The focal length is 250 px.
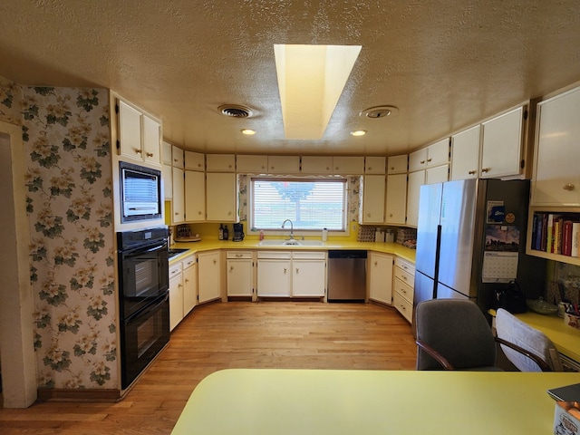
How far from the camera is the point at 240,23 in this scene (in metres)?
1.08

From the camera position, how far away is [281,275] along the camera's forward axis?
3680mm

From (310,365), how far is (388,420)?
1.61 meters

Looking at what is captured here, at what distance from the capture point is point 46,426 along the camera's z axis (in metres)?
1.64

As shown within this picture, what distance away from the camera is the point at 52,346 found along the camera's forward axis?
181 cm

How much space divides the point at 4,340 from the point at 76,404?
0.66 meters

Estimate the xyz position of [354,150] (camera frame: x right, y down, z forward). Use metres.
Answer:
(0.91, -0.94, 3.52)

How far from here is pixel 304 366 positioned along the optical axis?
224 centimetres

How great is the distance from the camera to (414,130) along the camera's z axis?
8.39 ft

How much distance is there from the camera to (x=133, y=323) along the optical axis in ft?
6.43

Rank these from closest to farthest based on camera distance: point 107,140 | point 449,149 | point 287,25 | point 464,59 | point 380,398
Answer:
point 380,398, point 287,25, point 464,59, point 107,140, point 449,149

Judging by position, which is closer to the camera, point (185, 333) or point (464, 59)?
point (464, 59)

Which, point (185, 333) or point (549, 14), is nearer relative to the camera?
point (549, 14)

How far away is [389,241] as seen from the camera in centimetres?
411

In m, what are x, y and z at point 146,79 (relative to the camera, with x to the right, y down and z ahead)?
(-0.90, -0.87, 1.57)

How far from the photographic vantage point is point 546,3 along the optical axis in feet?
3.14

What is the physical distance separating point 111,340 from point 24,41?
6.12ft

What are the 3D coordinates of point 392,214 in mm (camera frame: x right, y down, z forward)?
(1541, -48, 3748)

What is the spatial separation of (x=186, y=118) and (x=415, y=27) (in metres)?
1.90

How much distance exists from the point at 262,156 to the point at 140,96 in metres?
2.08

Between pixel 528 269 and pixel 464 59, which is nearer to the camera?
pixel 464 59

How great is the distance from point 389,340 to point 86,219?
3.00m

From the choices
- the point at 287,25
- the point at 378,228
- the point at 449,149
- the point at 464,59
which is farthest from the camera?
the point at 378,228
